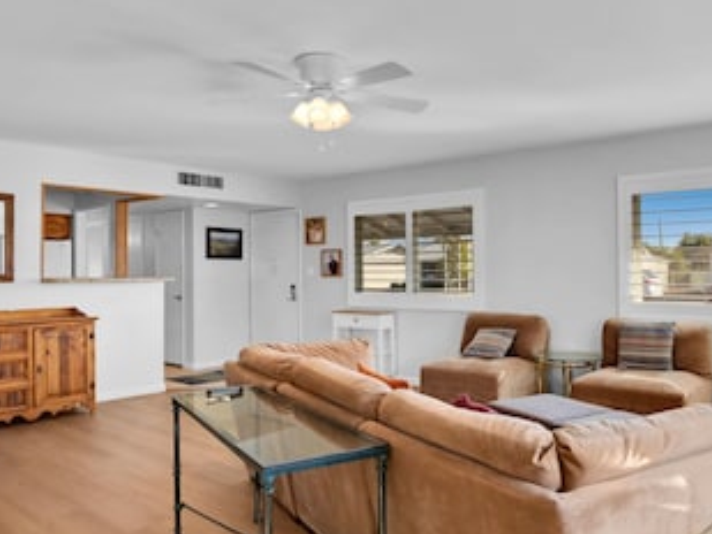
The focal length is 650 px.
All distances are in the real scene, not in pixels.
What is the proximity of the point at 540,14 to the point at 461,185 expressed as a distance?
375 centimetres

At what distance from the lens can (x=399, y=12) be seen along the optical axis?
270 cm

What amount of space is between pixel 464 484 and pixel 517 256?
173 inches

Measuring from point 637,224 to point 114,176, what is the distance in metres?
4.75

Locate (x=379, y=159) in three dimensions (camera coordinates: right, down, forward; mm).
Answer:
(244, -1083, 6462)

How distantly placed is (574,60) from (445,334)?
3741mm

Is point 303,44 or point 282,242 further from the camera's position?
point 282,242

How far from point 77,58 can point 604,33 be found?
2.60 meters

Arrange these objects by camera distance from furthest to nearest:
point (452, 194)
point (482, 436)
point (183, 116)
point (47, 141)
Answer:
point (452, 194)
point (47, 141)
point (183, 116)
point (482, 436)

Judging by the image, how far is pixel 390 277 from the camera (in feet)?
23.4

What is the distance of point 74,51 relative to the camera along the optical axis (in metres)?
3.24

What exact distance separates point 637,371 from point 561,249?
1.39 m

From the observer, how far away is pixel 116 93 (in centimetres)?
399

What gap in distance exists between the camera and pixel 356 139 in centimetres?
542

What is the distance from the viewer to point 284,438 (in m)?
2.32

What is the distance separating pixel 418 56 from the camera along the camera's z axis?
3.26 m

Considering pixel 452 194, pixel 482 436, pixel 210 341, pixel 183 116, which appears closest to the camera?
pixel 482 436

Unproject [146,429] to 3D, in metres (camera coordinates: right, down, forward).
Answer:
(-1.61, 1.25, 5.11)

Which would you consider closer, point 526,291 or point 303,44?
point 303,44

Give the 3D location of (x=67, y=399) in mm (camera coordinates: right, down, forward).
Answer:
(-2371, 1090, 5493)

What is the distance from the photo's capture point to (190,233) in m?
7.96

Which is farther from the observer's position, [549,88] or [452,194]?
[452,194]

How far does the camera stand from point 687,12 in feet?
8.81
